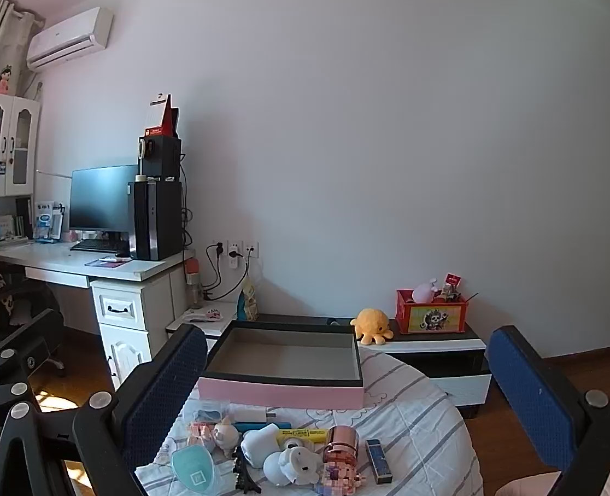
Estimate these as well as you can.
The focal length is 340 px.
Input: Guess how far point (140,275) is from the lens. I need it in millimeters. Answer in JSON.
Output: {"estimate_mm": 1276}
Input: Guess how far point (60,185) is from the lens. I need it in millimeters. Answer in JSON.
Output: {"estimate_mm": 1862}
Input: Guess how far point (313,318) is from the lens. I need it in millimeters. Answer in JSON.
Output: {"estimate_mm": 1750}
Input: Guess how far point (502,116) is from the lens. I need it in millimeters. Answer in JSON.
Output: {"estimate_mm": 1521}
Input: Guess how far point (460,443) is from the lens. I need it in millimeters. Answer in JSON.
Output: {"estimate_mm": 398}
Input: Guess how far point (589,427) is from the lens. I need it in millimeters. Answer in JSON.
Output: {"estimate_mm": 51}
